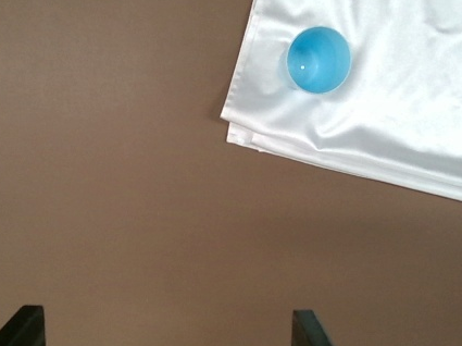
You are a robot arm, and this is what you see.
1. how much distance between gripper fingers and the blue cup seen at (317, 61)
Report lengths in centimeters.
about 41.1 centimeters
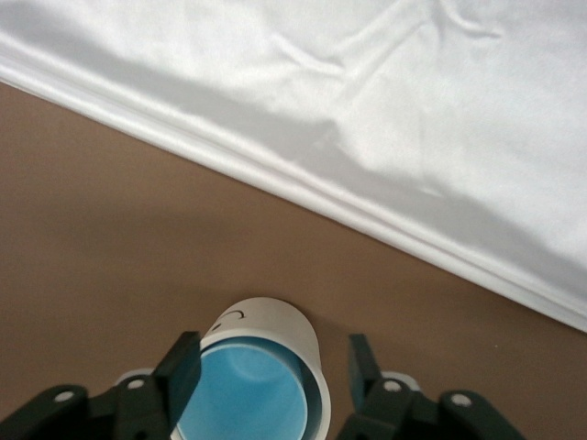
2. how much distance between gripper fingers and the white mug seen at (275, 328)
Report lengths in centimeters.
about 4.3 centimeters
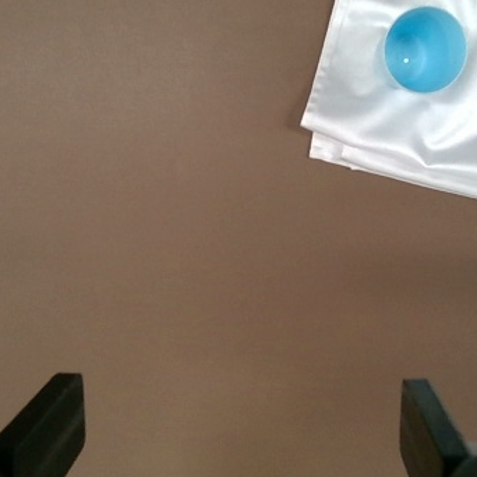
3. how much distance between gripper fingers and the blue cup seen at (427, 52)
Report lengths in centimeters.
about 41.0 centimeters
